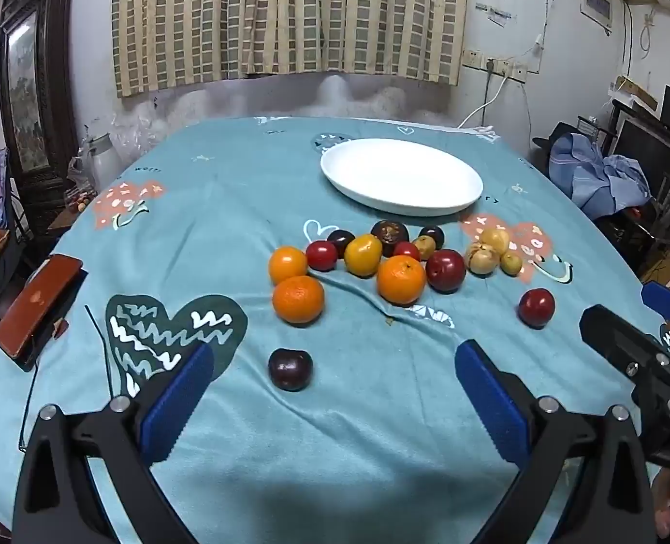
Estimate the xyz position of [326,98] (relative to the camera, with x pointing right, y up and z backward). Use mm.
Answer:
(-36, 713, -1072)

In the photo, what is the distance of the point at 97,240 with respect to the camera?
305 mm

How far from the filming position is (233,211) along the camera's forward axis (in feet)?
1.209

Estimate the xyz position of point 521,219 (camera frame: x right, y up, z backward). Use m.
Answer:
(0.288, 0.077, -0.387)

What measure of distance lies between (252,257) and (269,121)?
0.527 metres

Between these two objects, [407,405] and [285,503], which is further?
[407,405]

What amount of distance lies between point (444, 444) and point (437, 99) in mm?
1290

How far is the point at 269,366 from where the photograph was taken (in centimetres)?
20.4

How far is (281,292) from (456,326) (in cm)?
16.0

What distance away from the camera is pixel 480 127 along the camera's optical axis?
2.344 feet

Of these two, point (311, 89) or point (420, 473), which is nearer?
point (420, 473)

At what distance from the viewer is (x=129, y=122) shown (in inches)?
40.05

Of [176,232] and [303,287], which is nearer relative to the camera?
[303,287]

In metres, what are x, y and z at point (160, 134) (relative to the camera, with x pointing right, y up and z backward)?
(-0.816, 0.633, -1.101)

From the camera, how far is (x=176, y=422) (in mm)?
74

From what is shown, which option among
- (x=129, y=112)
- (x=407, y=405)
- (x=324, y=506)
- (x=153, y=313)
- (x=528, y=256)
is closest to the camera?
(x=324, y=506)

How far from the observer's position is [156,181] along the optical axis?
429mm

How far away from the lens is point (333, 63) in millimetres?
950

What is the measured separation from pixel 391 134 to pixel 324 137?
16.8 centimetres

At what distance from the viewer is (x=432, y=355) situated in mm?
231

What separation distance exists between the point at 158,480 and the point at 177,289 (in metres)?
0.185

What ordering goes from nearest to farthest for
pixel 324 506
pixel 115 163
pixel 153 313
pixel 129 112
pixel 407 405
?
pixel 324 506, pixel 407 405, pixel 153 313, pixel 115 163, pixel 129 112
